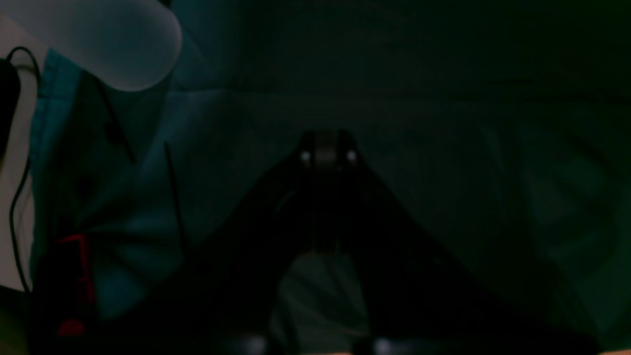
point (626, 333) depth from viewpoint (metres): 0.176
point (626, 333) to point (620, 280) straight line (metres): 0.034
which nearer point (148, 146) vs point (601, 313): point (601, 313)
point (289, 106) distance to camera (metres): 0.228
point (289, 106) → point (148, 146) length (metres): 0.121
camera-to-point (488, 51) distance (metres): 0.211
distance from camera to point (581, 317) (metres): 0.181
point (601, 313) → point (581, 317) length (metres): 0.013
